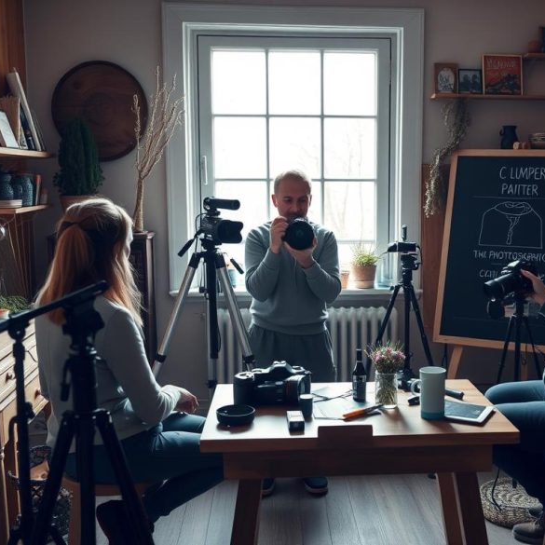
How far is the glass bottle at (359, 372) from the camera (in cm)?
220.7
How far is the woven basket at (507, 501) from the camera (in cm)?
298.0
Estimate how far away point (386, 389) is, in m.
2.19
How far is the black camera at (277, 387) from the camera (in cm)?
218.4
